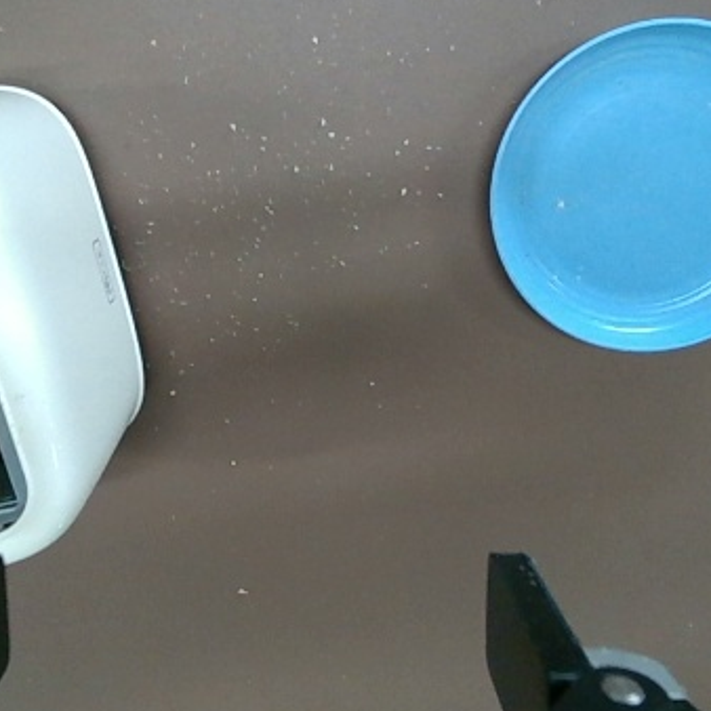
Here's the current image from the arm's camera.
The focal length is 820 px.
Seen from the wrist camera, should the robot steer its gripper left or right to approach the white toaster?
=> left
If the right half of the photo were blacked out, could you still see the white toaster?
=> yes
